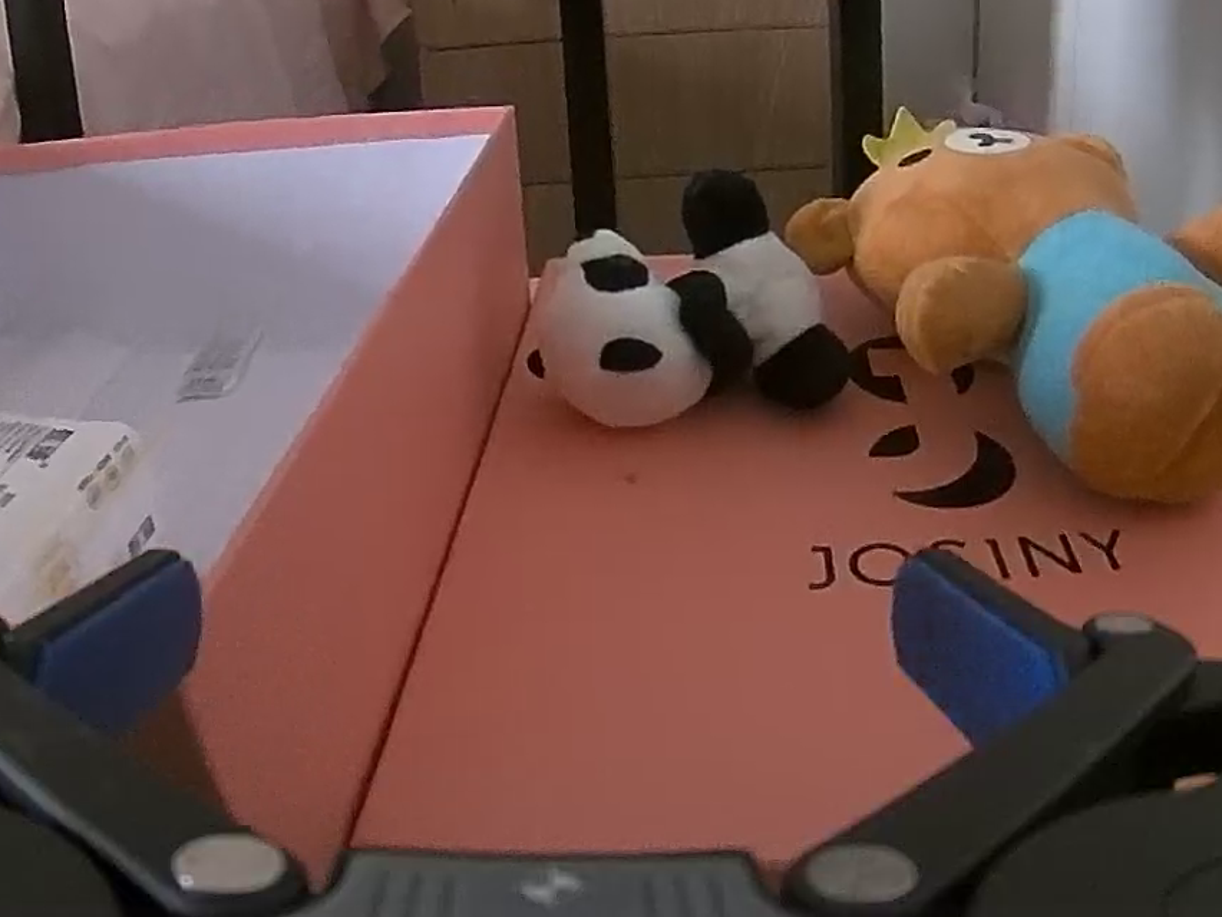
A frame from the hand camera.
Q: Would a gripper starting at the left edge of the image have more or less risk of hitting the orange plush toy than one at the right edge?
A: less
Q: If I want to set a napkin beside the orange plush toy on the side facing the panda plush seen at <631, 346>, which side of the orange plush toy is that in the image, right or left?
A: left
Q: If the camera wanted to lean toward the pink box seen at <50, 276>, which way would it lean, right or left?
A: left
